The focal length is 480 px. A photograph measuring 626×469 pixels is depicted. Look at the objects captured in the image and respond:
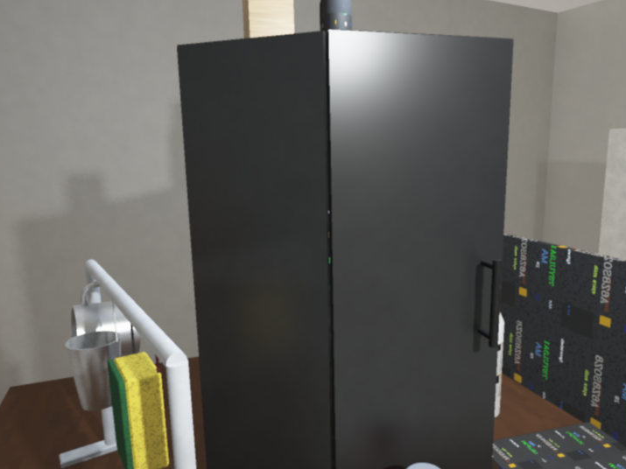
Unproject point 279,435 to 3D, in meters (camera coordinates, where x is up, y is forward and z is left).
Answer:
(-0.269, 0.646, 0.044)

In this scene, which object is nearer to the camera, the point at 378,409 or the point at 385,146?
the point at 385,146

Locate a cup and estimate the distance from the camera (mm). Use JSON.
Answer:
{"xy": [93, 367], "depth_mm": 660}

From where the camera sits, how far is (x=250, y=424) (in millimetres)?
659

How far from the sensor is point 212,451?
0.689 metres

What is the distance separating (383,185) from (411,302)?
0.504 feet

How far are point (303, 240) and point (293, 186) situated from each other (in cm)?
6.5

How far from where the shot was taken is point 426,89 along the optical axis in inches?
22.22

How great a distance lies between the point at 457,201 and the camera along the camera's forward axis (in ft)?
1.960

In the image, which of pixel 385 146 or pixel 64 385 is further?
pixel 64 385

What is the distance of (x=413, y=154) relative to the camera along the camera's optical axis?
22.58 inches

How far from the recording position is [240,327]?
25.12 inches

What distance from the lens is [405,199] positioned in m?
0.580

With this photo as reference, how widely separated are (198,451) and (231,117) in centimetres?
59.2

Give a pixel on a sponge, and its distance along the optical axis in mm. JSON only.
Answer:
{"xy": [138, 414], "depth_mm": 481}

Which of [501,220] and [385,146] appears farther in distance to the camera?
[501,220]

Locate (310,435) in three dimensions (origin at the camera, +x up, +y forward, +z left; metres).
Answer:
(-0.263, 0.630, 0.003)

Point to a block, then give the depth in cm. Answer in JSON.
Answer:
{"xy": [267, 10], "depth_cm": 63.6}

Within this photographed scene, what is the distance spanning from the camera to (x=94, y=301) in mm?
814

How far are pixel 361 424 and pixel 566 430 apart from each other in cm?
46.1
